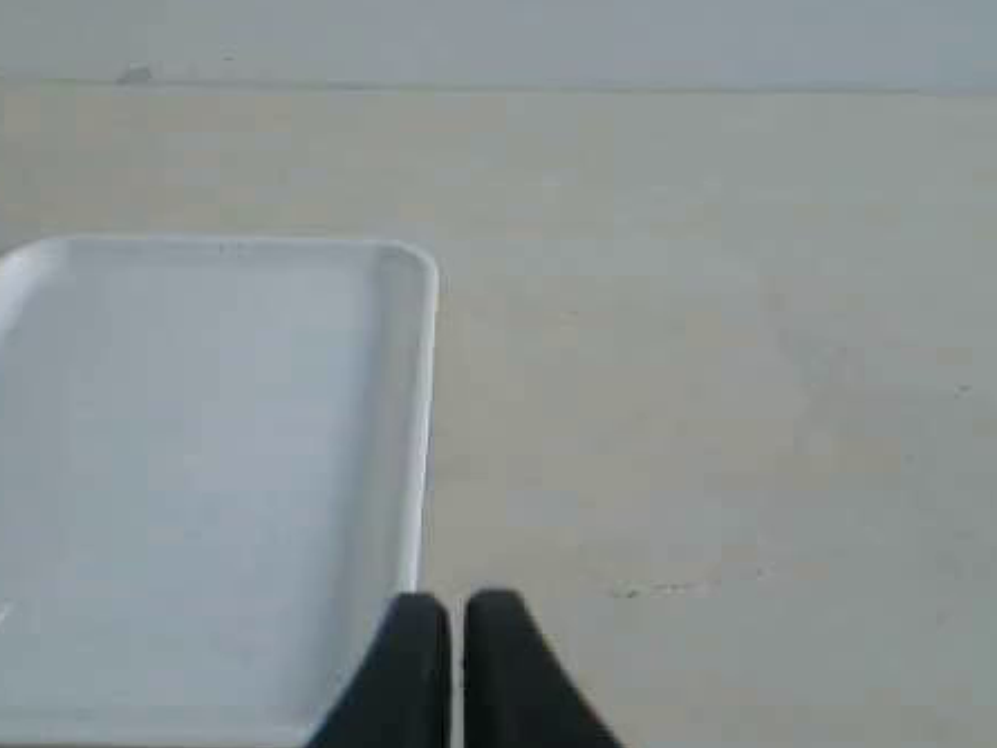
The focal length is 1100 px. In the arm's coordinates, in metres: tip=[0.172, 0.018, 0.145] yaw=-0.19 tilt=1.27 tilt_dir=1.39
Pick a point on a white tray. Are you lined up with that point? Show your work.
White tray: at (137, 475)
Spot straight below the gripper: below the picture
Gap right in the picture ≈ -0.111 m
Gap up in the picture ≈ 0.204 m
Picture right, in the arm's axes = (cos(yaw), sin(yaw)) = (cos(-0.19), sin(-0.19)) = (0.982, -0.189)
Picture up, in the arm's axes = (-sin(yaw), cos(yaw)) = (0.189, 0.982)
Move = gap right × picture right + gap up × picture up = -0.111 × (0.982, -0.189) + 0.204 × (0.189, 0.982) = (-0.070, 0.221) m
Target = tip + move = (0.172, 0.018) + (-0.070, 0.221) = (0.102, 0.239) m
Length of the move = √((-0.070)² + 0.221²) = 0.232 m
Lined up (within 0.02 m)? 0.232 ≥ 0.02, so no
